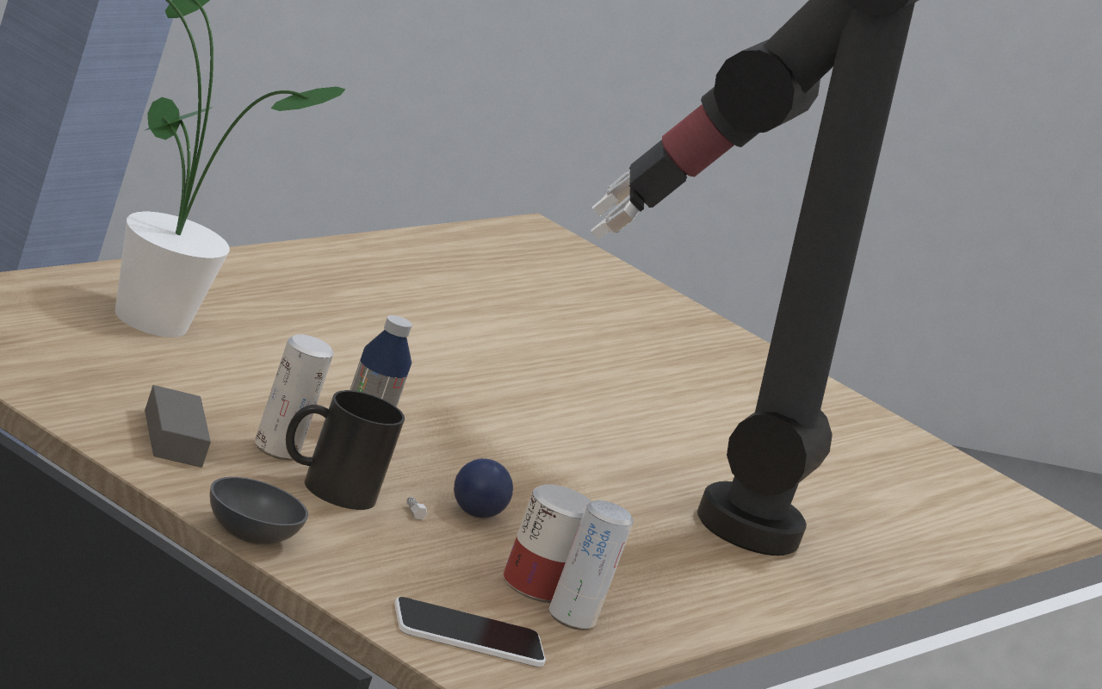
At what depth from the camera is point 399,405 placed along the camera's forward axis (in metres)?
4.503

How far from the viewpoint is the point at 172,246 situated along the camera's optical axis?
4.408m

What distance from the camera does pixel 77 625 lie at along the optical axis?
3.714 m

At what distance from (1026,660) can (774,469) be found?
0.401m

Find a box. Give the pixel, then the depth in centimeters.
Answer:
(177,426), 412.5 centimeters

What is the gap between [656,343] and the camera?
16.490 ft

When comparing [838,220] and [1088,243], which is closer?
[838,220]

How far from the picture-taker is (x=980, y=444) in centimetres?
759.5

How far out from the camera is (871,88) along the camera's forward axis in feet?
14.103

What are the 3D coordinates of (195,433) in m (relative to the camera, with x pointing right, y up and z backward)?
(-0.386, -0.097, -4.124)

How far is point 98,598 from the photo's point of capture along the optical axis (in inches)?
145.44

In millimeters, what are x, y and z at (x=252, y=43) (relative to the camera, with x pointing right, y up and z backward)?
(-530, 535, -6743)

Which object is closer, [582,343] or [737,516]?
[737,516]

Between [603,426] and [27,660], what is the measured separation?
110.1 centimetres

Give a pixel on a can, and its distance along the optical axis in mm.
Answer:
[294, 394], 4194 mm

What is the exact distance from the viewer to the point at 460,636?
3922 mm

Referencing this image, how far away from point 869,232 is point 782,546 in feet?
9.564

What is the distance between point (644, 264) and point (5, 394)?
10.321ft
